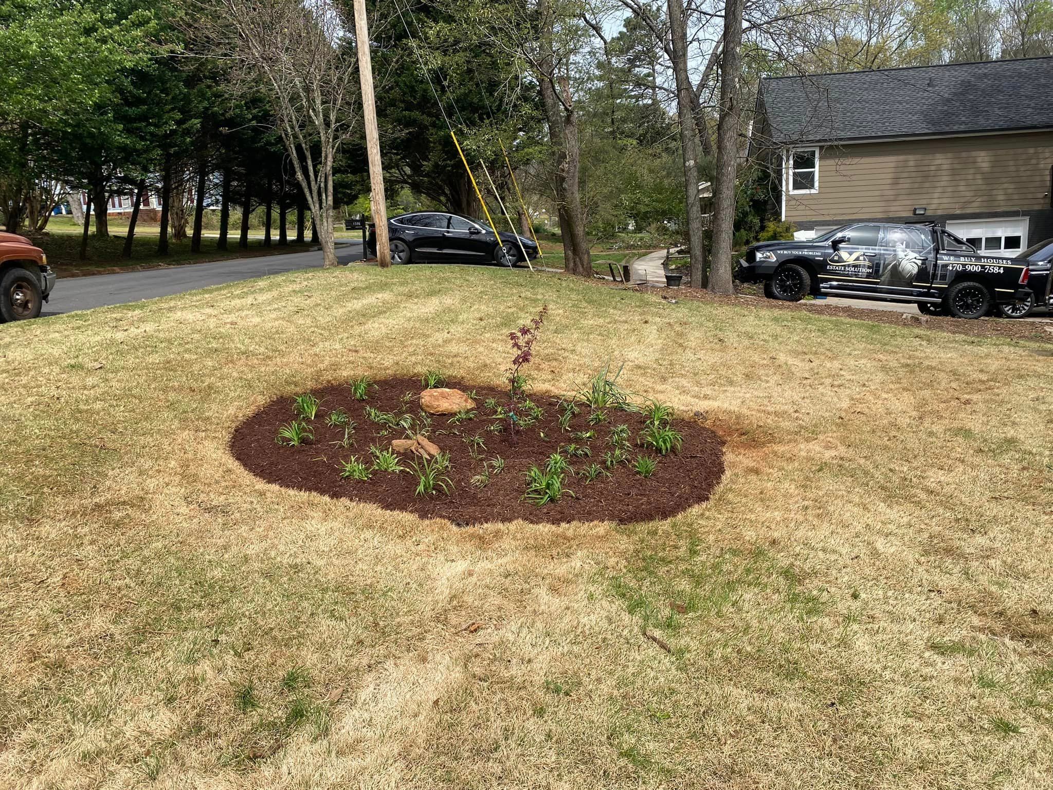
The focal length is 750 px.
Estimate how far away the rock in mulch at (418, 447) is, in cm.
569.9
